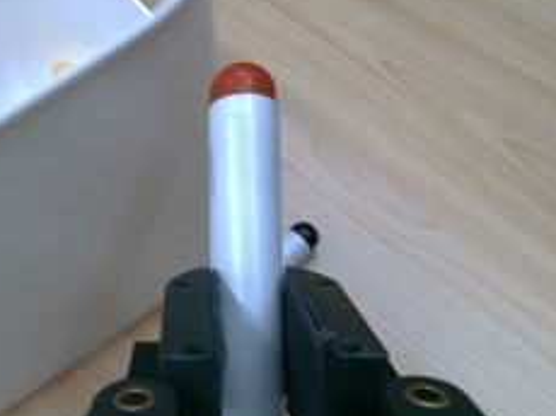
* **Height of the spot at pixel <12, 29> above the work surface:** 0.034 metres.
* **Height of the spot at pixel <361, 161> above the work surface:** 0.000 metres.
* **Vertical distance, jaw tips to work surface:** 0.116 metres.
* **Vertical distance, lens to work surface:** 0.222 metres.
